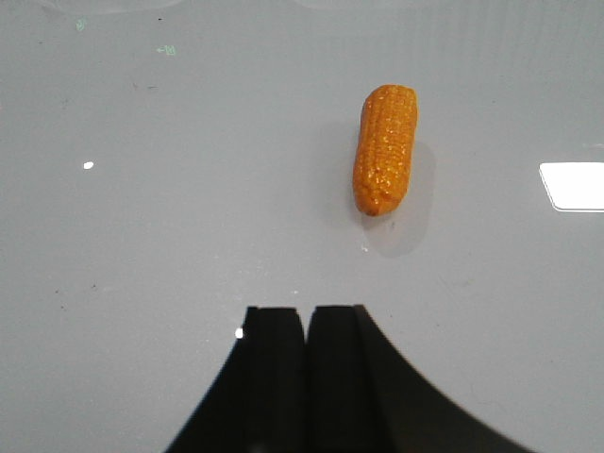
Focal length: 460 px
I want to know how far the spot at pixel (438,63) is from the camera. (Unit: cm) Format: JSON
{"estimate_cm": 48.0}
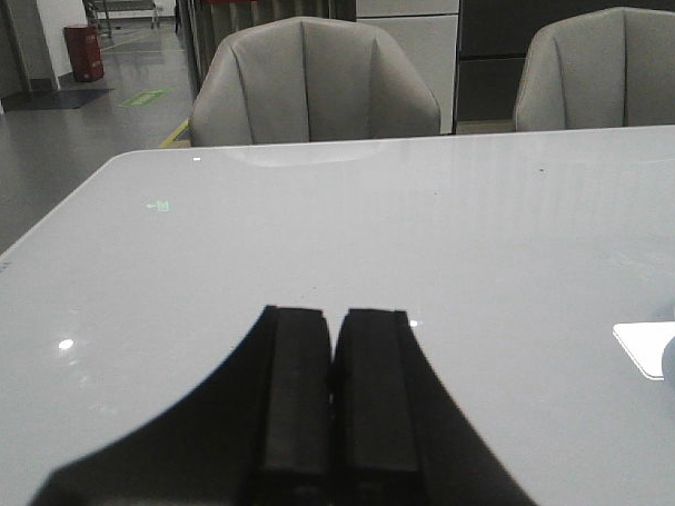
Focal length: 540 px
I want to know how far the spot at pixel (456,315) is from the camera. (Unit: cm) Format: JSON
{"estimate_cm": 43.5}
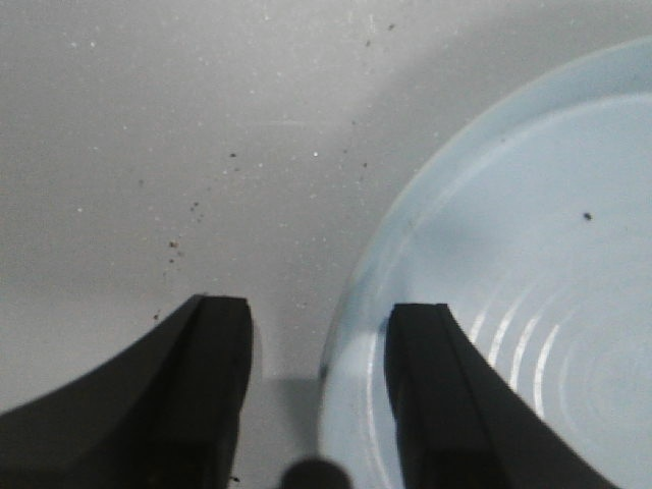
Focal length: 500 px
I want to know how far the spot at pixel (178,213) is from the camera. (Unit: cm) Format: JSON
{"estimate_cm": 13.3}
